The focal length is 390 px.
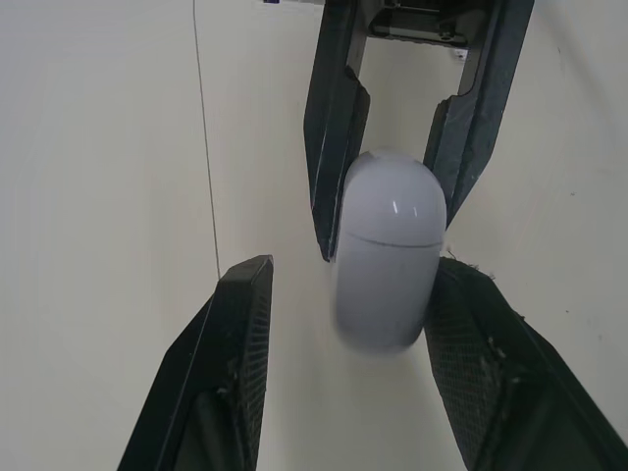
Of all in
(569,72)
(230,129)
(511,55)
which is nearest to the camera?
(511,55)

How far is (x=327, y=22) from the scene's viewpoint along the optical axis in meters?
0.105

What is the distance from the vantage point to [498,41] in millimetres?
93

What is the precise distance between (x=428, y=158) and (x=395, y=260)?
39 mm

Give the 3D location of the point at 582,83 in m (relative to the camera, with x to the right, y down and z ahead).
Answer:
(0.142, -0.081, 0.201)

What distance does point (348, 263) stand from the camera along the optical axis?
0.078 m

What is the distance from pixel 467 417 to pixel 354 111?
0.075 m

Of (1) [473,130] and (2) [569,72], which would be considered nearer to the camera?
(1) [473,130]

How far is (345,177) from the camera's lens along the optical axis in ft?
0.316

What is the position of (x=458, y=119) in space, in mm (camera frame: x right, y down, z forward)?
(35, -29, 94)

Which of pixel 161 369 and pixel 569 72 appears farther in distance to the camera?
pixel 569 72

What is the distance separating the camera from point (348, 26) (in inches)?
4.05

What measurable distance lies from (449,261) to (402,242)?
1.4cm

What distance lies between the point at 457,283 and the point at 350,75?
6.5cm

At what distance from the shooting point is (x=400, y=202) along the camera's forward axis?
7.4 cm

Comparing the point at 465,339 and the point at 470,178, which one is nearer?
the point at 465,339

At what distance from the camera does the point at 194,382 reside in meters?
0.060

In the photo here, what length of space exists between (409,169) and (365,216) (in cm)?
1.4

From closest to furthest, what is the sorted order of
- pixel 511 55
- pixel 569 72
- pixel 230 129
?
pixel 511 55
pixel 569 72
pixel 230 129

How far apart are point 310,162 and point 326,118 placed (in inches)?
0.48

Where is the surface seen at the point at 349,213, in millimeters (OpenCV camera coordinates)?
(7, -5, 79)

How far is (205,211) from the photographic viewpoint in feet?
0.903

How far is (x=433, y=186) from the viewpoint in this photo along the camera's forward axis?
0.256ft
